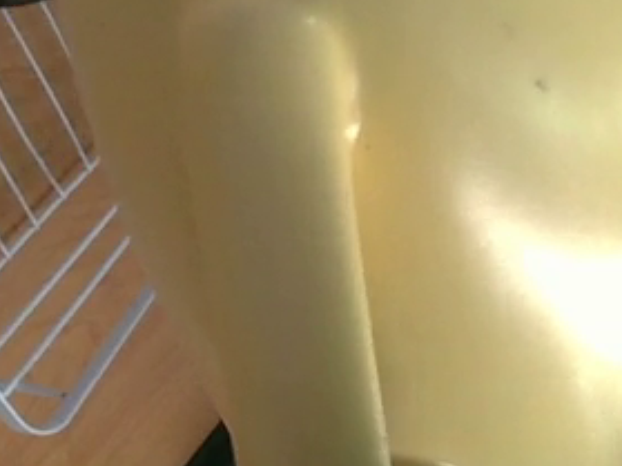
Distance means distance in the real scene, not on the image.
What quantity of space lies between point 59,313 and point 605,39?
1.664 feet

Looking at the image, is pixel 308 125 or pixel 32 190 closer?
pixel 308 125

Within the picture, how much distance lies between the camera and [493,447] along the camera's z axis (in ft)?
0.333

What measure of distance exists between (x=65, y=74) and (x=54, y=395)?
206 millimetres

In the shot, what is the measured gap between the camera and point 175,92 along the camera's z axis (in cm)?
7.8

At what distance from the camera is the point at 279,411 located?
79 mm

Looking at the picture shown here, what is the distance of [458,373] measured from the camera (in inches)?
3.73

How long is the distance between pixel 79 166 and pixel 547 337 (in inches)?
20.36

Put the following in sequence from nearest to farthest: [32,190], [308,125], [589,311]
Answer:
[308,125], [589,311], [32,190]

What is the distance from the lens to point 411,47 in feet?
0.257

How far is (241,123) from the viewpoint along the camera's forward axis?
0.245ft

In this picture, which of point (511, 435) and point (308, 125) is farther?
point (511, 435)

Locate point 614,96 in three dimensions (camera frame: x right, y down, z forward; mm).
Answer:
(33, -15, 93)

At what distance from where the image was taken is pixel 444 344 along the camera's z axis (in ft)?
0.303

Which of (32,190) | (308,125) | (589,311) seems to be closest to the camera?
(308,125)

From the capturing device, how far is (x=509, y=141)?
86 millimetres

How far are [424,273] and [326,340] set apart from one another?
1.5 centimetres

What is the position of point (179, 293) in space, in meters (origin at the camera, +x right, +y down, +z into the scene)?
(-0.013, 0.006, 0.089)

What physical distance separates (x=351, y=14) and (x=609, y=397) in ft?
0.201

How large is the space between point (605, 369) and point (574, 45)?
1.62 inches

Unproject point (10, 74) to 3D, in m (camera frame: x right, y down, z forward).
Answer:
(-0.182, -0.096, 0.533)

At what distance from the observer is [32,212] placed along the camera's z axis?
54.2 cm
